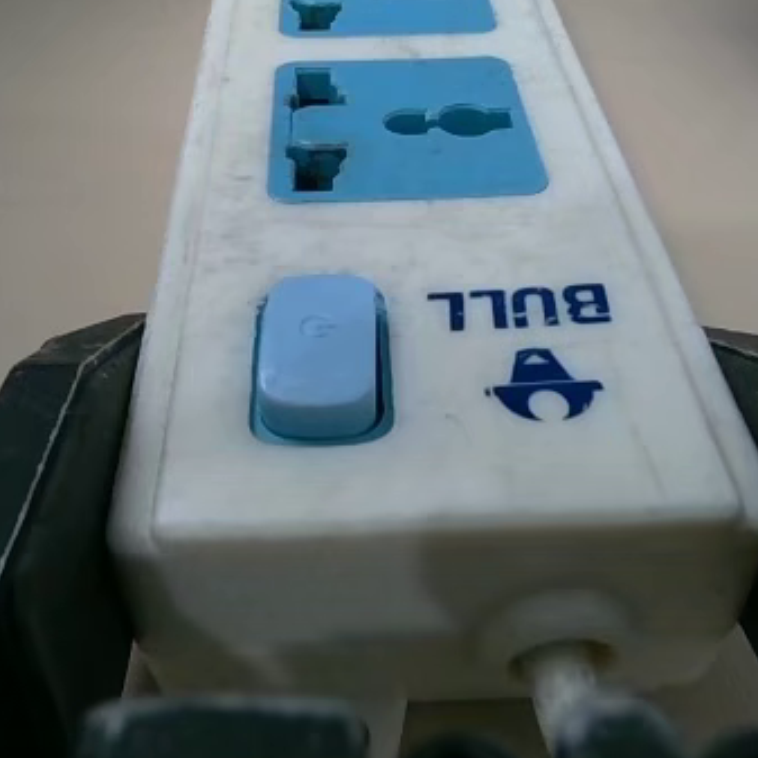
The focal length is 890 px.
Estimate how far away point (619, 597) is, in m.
0.07
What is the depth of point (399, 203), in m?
0.10
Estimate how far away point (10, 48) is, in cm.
18.8
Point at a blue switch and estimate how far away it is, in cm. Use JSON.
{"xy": [318, 349], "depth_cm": 7.5}
